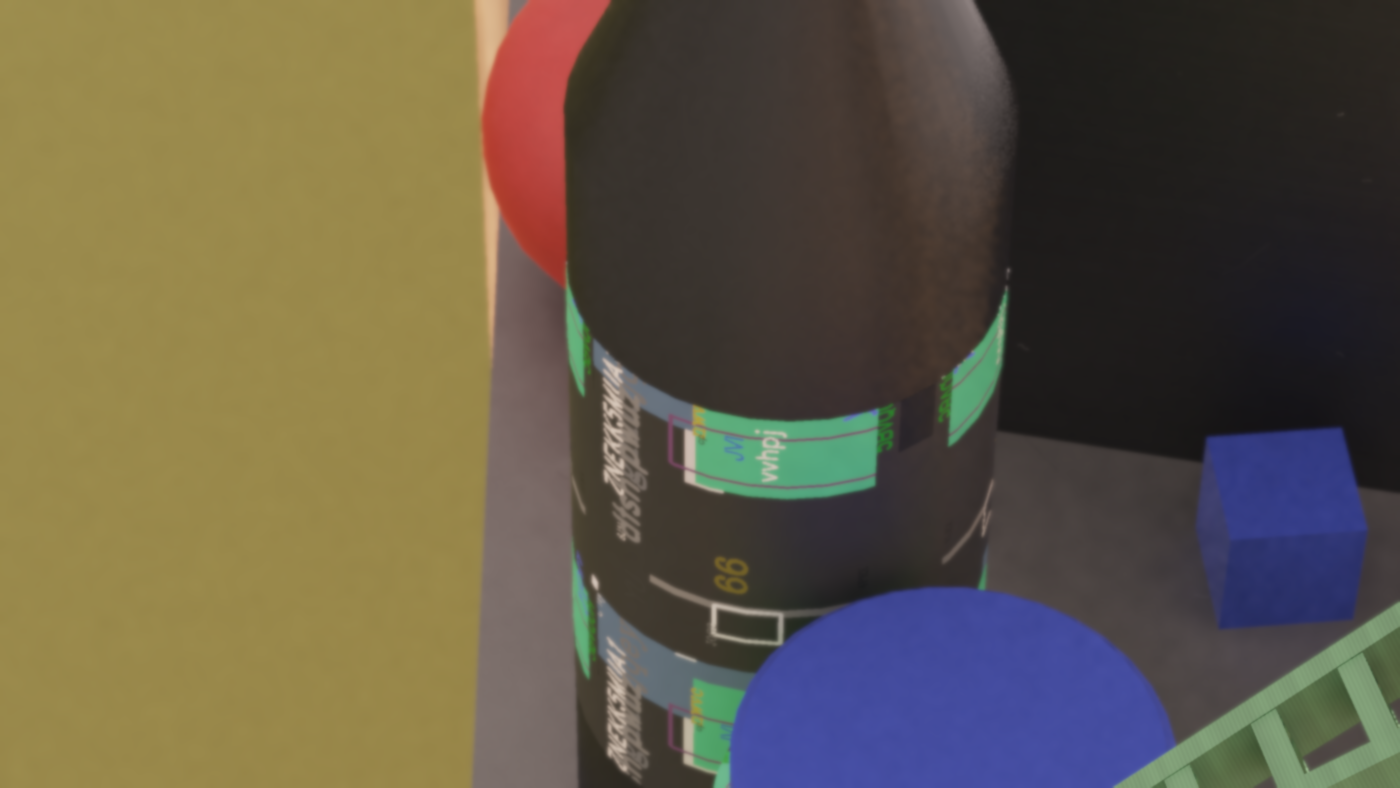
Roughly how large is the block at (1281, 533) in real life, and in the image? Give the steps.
Real size ≈ 3.8 cm
Endpoints: (1274, 433), (1288, 623)
Apparent size = √((1288 - 1274)² + (623 - 433)²) = 191 px
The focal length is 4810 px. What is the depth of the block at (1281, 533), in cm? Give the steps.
Distance = focal length · real size / apparent size = 4810 · 3.8 / 191 = 95.7 cm
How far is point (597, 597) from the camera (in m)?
0.864
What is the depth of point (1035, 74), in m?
0.928
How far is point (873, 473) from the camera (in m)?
0.815
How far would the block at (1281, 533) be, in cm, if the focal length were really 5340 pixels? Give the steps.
Distance = focal length · real size / apparent size = 5340 · 3.8 / 191 = 106.2 cm
